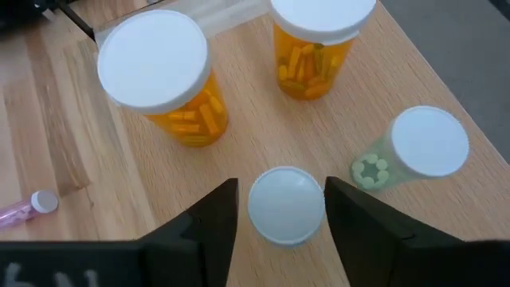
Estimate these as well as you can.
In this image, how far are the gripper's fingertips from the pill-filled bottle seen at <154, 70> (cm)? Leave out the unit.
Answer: 6.9
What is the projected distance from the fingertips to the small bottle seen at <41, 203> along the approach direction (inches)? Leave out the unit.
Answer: 5.7
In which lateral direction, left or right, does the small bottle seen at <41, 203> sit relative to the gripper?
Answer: left
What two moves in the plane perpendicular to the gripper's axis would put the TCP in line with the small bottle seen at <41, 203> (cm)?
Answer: left by 25.2, then down by 10.6
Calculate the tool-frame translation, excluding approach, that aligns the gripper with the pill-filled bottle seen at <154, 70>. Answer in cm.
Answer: left by 5.0, then up by 4.7
